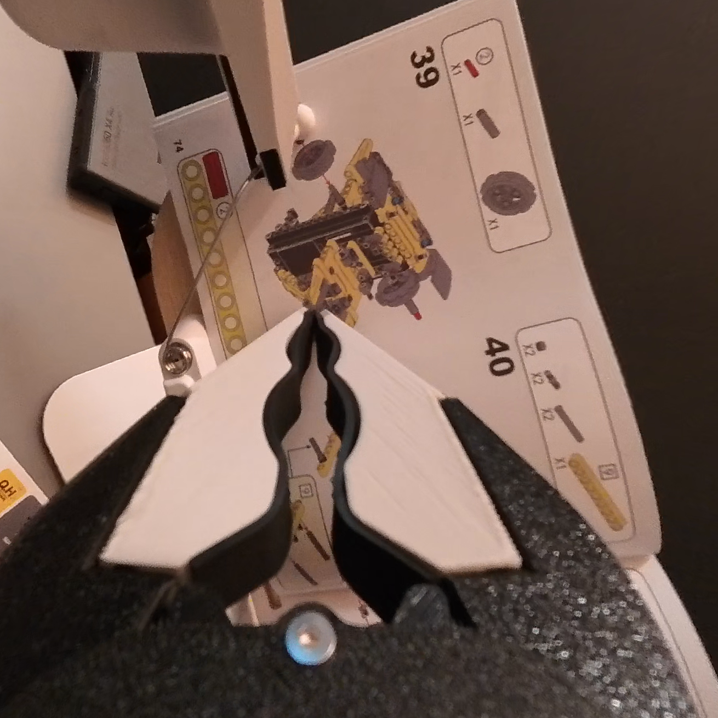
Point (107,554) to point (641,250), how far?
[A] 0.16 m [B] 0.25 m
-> [A]
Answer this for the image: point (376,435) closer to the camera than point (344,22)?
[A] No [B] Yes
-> [B]
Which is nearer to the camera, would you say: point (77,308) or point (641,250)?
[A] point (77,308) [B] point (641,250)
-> [B]
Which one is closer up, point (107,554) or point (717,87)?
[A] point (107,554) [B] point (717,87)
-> [A]
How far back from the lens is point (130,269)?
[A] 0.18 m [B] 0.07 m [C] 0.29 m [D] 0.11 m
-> [C]
